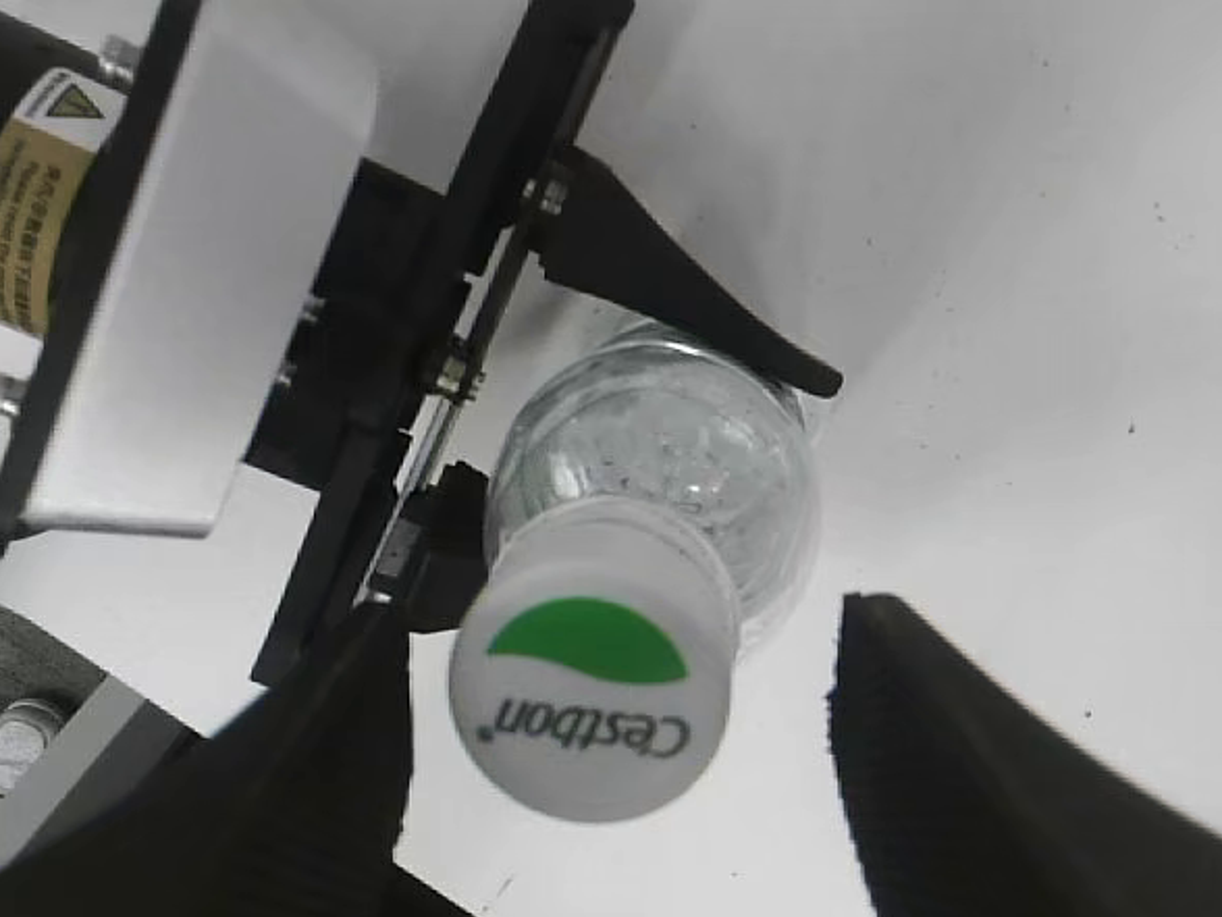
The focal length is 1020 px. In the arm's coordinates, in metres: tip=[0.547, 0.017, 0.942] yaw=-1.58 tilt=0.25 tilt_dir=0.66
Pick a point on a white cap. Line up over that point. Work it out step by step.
White cap: pixel (591, 687)
Going straight down, the gripper lands at: (625, 674)
Gap right in the image ≈ -0.001 m
Gap up in the image ≈ 0.004 m
Image right, in the arm's axes = (cos(yaw), sin(yaw)) = (cos(-1.58), sin(-1.58)) = (-0.009, -1.000)
Image up, in the arm's axes = (-sin(yaw), cos(yaw)) = (1.000, -0.009)
Move = gap right * image right + gap up * image up = -0.001 * (-0.009, -1.000) + 0.004 * (1.000, -0.009) = (0.004, 0.001) m
Target = tip + move = (0.547, 0.017) + (0.004, 0.001) = (0.551, 0.018) m
Distance to move = sqrt(0.004^2 + 0.001^2) = 0.004 m
Lined up before moving (within 0.02 m)? 0.004 < 0.02, so yes
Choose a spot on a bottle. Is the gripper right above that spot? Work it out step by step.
Bottle: pixel (684, 446)
Going straight down, the gripper lands at: (625, 674)
Gap right in the image ≈ 0.003 m
Gap up in the image ≈ 0.016 m
Image right, in the arm's axes = (cos(yaw), sin(yaw)) = (cos(-1.58), sin(-1.58)) = (-0.009, -1.000)
Image up, in the arm's axes = (-sin(yaw), cos(yaw)) = (1.000, -0.009)
Move = gap right * image right + gap up * image up = 0.003 * (-0.009, -1.000) + 0.016 * (1.000, -0.009) = (0.016, -0.003) m
Target = tip + move = (0.547, 0.017) + (0.016, -0.003) = (0.563, 0.014) m
Distance to move = sqrt(0.016^2 + (-0.003)^2) = 0.016 m
Lined up (within 0.02 m)? 0.016 < 0.02, so yes
